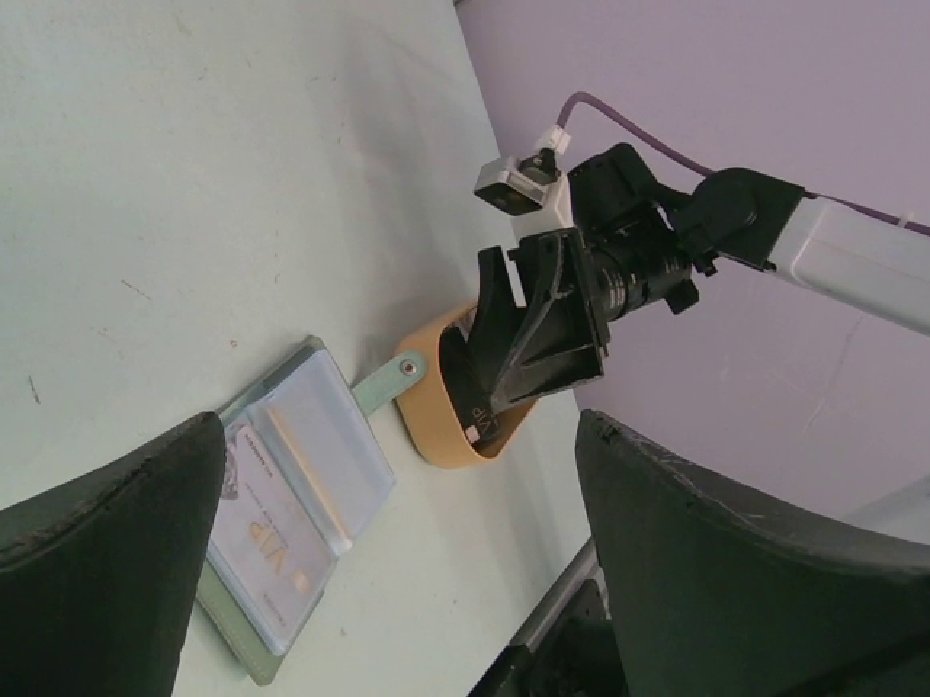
* **fingertips to the pale credit card along approach axis:** 3 cm
* **sideways offset of the pale credit card from fingertips:** Left 6 cm
